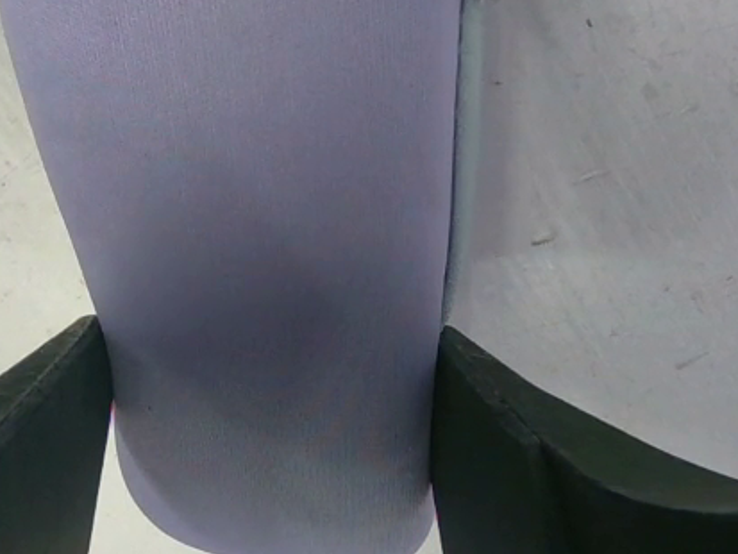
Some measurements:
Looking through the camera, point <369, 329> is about 5 in away.
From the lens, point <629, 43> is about 5 in away.
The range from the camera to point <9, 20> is 4 in.
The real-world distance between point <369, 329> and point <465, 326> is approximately 2 in.
